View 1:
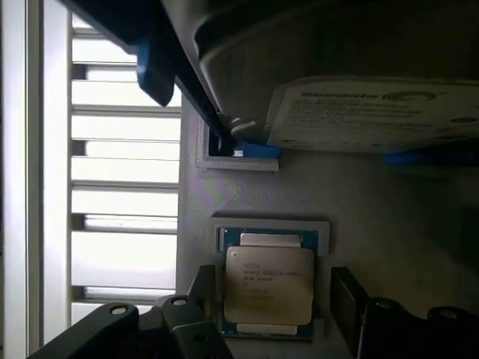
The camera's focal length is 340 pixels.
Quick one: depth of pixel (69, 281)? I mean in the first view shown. From the lens, pixel (69, 281) is about 184 mm away.
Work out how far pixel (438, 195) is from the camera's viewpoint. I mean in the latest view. The distance between the lens and pixel (438, 195) is 166 mm.
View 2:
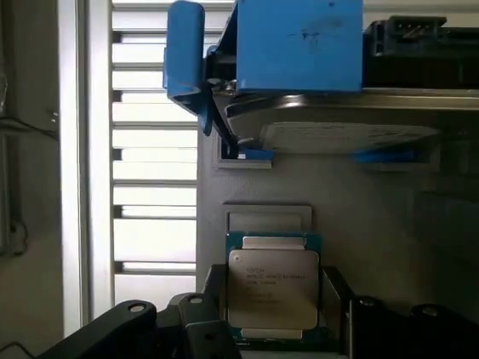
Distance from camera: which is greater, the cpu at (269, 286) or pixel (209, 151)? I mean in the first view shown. Out of the cpu at (269, 286) and pixel (209, 151), the one further from the camera is the cpu at (269, 286).
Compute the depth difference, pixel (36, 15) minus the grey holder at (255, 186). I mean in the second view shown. Measured from the camera, pixel (36, 15) sits behind the grey holder at (255, 186) by 822 mm.
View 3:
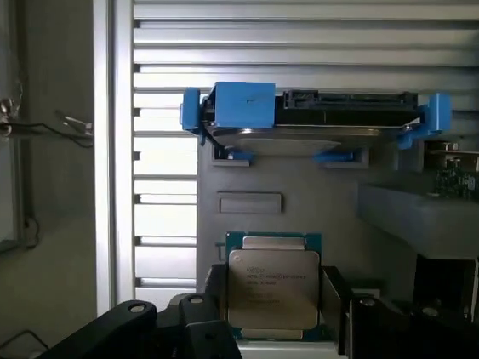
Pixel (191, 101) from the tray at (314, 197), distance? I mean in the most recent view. The distance separating pixel (191, 101) and the tray at (314, 197) is roughly 186 mm.
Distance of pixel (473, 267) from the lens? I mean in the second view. From the lens, pixel (473, 267) is about 216 mm away.
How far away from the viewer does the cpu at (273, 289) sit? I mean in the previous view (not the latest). The cpu at (273, 289) appears at a camera distance of 143 mm.
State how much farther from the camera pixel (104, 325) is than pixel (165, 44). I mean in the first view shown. The additional distance from the camera to pixel (104, 325), beyond pixel (165, 44), is 45 mm.
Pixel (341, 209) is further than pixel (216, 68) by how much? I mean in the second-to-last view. Relative to the camera, pixel (341, 209) is deeper than pixel (216, 68) by 147 mm.
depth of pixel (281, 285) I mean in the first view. The camera is separated from pixel (281, 285) by 157 mm.
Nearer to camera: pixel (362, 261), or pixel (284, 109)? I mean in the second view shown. For pixel (362, 261) versus pixel (284, 109), closer to the camera is pixel (284, 109).
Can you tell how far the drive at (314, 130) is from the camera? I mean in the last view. The range from the camera to the drive at (314, 130) is 153 mm.
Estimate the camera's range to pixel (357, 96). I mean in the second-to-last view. Pixel (357, 96) sits 73 mm from the camera.
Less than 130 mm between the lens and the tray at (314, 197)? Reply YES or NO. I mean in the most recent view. NO
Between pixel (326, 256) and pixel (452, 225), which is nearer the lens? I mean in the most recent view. Between pixel (452, 225) and pixel (326, 256), the one that comes first in depth is pixel (452, 225).
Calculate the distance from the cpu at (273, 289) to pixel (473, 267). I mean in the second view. The real-world distance between the cpu at (273, 289) and pixel (473, 267) is approximately 158 mm.
